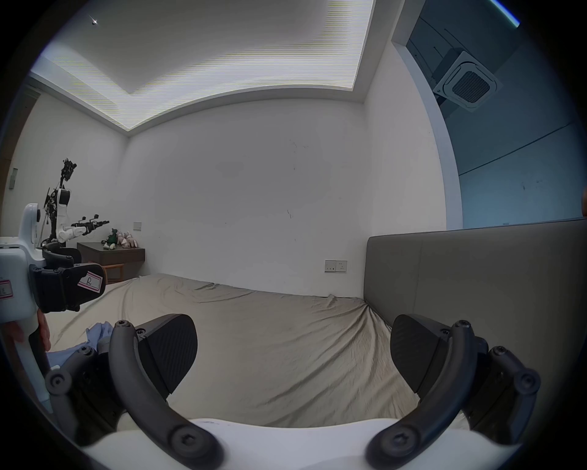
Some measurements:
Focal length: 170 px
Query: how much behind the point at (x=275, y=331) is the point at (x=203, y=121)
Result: 0.74 m
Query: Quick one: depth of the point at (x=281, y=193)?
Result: 1.41 m
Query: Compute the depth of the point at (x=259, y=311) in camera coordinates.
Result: 1.00 m
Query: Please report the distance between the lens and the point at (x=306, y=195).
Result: 1.40 m
